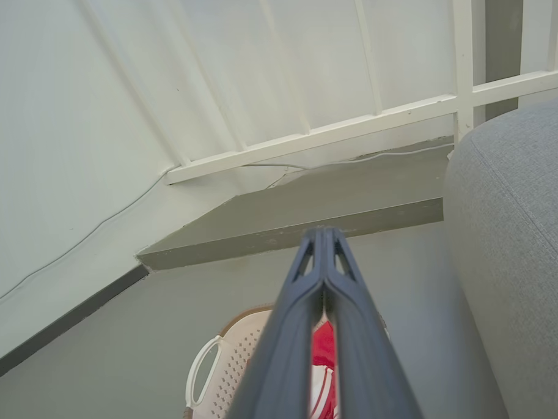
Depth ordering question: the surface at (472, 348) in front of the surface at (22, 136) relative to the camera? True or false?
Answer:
True
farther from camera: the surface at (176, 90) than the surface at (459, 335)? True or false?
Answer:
True
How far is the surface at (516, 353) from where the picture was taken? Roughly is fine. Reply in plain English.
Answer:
In camera coordinates, the surface at (516, 353) has a depth of 24 cm.
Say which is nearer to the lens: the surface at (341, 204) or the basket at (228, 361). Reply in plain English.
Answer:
Of the surface at (341, 204) and the basket at (228, 361), the shallower in depth is the basket at (228, 361).
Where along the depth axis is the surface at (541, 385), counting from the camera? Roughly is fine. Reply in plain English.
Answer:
Relative to the camera, the surface at (541, 385) sits at a depth of 20 cm.
